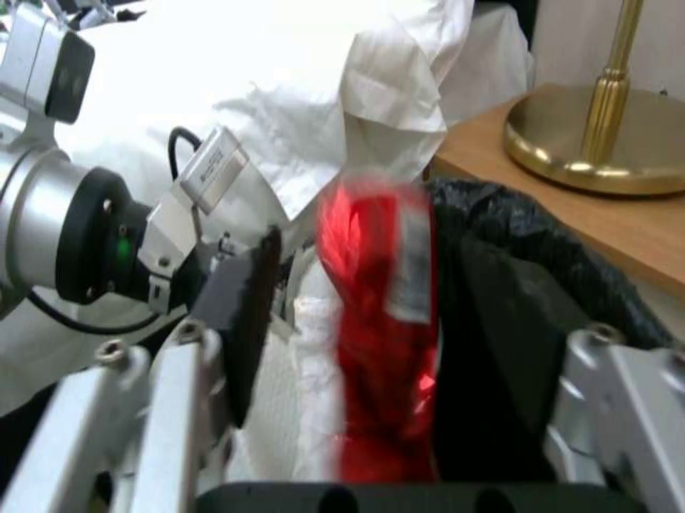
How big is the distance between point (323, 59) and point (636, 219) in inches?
14.08

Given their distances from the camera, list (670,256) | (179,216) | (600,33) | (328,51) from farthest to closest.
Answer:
1. (600,33)
2. (328,51)
3. (670,256)
4. (179,216)

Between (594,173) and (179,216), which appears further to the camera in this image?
(594,173)

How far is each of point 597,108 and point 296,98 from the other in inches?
14.78

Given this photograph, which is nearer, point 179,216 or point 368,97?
point 179,216

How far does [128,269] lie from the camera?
0.798 feet

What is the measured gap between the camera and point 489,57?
0.682 m

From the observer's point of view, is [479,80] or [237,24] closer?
[237,24]

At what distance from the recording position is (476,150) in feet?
1.643

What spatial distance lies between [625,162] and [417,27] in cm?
35.6

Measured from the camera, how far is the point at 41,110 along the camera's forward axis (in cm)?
22.0

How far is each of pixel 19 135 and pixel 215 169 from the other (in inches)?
4.84

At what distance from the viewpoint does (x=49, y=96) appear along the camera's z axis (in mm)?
221

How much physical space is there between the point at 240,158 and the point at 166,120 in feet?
0.802

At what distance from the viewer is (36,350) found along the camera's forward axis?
0.374m

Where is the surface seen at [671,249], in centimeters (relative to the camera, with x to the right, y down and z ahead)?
(30.5, -0.6, 31.7)

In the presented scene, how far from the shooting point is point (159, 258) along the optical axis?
23.1cm

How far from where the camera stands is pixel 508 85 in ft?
2.319

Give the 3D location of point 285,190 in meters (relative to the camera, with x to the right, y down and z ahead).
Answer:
(-0.072, -0.065, 0.446)

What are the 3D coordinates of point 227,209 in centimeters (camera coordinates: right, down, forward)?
(-14.6, -4.7, 44.6)

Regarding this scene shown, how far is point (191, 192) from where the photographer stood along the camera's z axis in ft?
0.761

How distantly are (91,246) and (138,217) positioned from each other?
0.104ft

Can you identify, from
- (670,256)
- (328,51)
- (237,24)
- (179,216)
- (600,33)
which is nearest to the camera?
(179,216)
